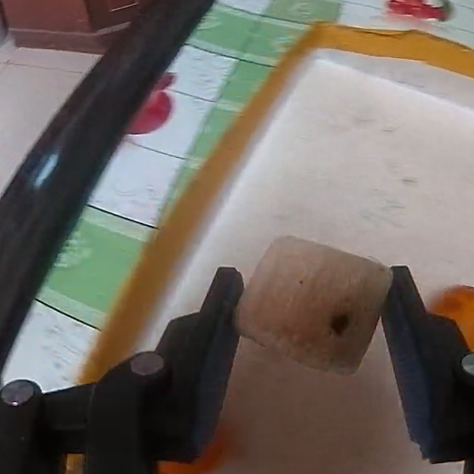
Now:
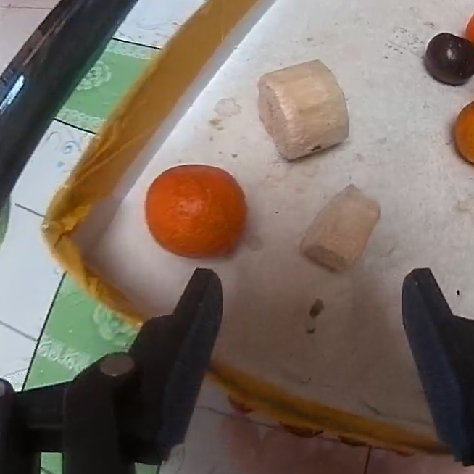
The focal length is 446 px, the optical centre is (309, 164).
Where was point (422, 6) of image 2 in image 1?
[400, 156]
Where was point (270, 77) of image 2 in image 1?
hidden
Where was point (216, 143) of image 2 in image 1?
hidden
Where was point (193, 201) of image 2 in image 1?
hidden
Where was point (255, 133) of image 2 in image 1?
hidden
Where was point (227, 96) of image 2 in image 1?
[202, 288]
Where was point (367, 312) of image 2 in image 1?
out of view
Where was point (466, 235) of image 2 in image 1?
hidden
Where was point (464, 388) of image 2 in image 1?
on the gripper
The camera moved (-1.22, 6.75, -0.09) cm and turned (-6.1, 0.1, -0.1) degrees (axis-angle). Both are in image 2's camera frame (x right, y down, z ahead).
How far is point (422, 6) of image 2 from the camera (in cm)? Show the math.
Same point in image 1: (400, 156)
Lens distortion: too large to triangulate
Estimated depth: about 25.8 cm
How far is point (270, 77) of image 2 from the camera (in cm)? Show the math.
Same point in image 1: hidden, so can't triangulate
Estimated depth: about 17.2 cm
